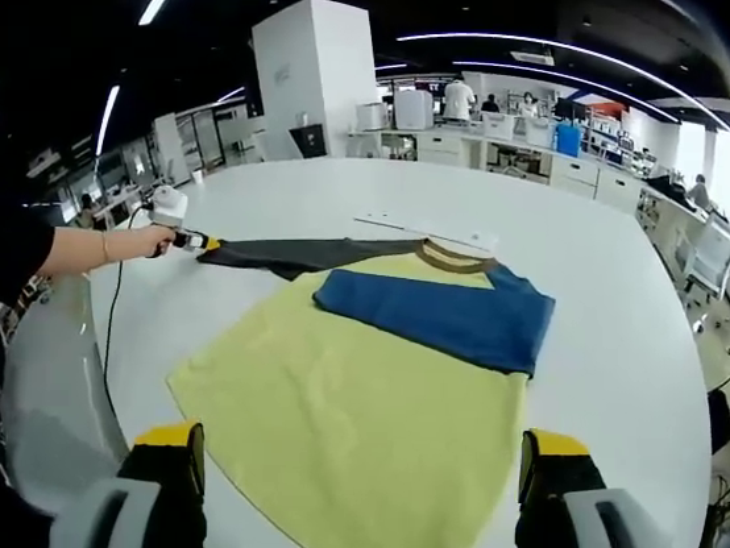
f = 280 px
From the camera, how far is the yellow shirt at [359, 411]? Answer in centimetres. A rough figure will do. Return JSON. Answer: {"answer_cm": 23}
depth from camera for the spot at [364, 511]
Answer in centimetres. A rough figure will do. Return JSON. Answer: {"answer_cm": 15}
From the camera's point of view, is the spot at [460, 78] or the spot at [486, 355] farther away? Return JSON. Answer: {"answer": "spot at [460, 78]"}
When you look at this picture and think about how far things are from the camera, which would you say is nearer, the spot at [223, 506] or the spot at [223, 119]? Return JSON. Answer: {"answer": "spot at [223, 506]"}
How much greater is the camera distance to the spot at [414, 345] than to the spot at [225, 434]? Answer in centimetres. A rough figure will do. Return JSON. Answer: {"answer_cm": 8}
